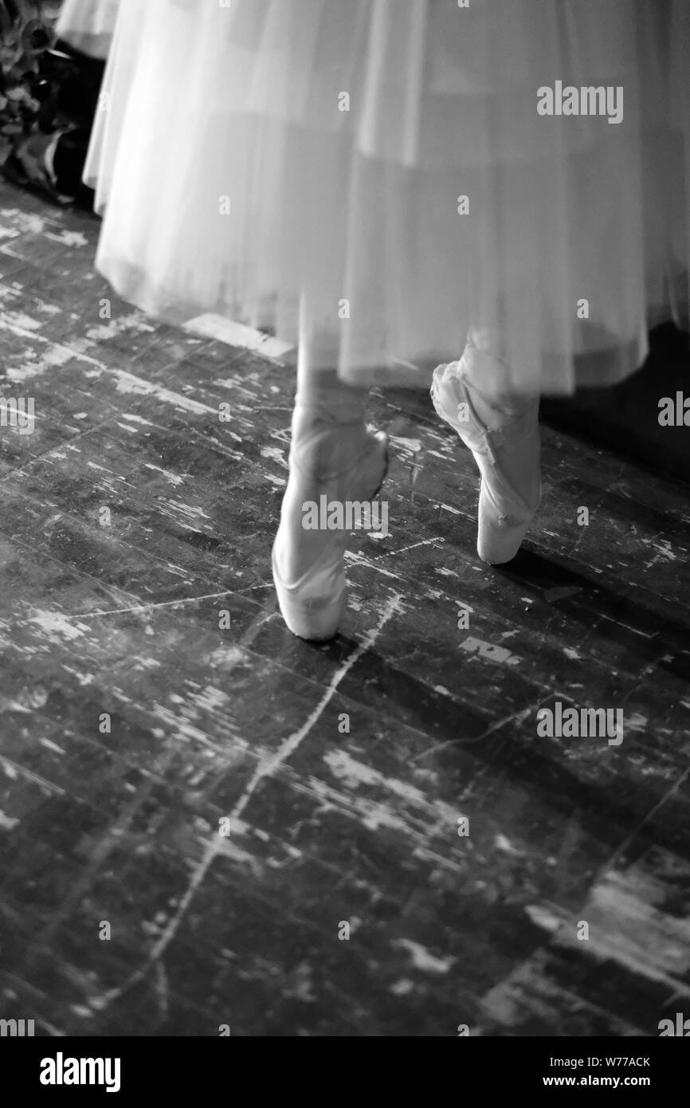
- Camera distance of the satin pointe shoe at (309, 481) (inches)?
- It's 72.1 inches away.
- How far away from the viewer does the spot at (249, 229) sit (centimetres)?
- It's about 165.3 centimetres away.
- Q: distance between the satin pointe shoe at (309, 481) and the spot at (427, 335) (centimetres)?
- Somewhere around 21.4 centimetres.
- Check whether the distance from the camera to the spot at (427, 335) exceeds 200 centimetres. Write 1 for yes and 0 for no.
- 0
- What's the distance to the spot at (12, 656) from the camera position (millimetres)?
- Depth: 1907 millimetres.
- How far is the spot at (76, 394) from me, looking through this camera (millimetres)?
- Maybe 2270 millimetres.
